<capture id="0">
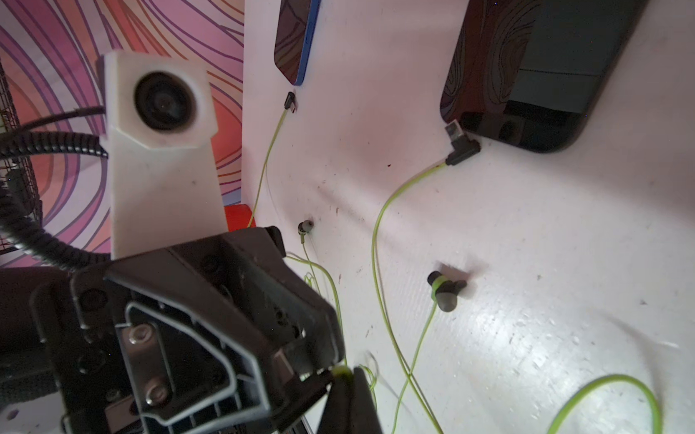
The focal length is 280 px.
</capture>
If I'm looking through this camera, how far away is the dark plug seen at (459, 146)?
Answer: about 16.1 centimeters
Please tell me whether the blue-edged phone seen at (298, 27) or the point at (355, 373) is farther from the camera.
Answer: the blue-edged phone seen at (298, 27)
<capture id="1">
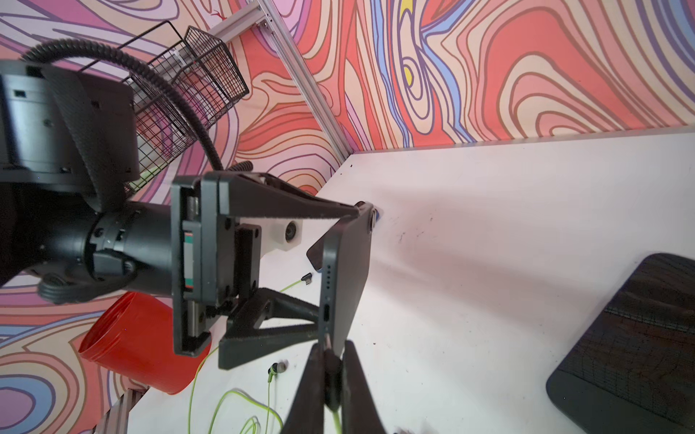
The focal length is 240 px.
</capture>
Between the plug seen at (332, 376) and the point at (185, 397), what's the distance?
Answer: about 46.4 centimeters
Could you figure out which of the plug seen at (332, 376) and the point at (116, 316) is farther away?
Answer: the point at (116, 316)
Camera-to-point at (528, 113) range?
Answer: about 37.4 centimeters
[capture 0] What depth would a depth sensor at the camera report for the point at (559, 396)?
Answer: about 13.5 centimeters
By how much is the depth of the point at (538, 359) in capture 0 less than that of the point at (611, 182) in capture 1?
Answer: 12.6 centimeters
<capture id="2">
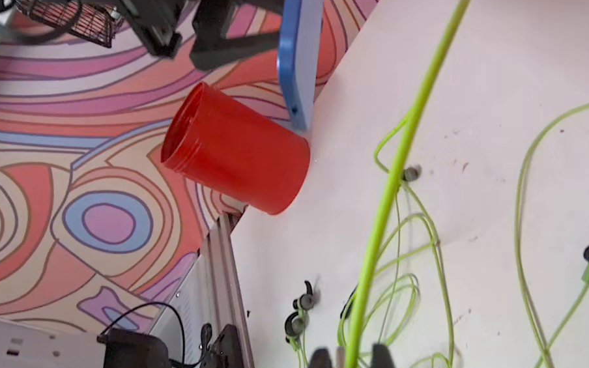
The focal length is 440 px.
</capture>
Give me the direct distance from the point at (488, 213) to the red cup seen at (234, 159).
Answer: about 30.6 centimeters
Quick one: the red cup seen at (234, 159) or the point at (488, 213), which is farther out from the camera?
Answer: the red cup seen at (234, 159)
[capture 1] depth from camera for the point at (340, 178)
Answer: about 62.9 centimeters
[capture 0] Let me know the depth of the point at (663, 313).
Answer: about 10.5 centimeters
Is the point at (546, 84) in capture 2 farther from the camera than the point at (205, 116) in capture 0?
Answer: yes
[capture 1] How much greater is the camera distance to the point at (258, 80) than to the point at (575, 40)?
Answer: about 28.8 centimeters
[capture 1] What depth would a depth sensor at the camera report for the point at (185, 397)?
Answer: about 39.6 centimeters
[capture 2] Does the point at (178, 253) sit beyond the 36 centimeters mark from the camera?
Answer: yes
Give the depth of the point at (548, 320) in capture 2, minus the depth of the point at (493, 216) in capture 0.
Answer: 10.1 centimeters
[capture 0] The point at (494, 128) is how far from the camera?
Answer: about 14.5 centimeters
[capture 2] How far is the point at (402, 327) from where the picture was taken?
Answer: about 34.9 centimeters
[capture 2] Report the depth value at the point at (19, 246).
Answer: about 69.1 centimeters
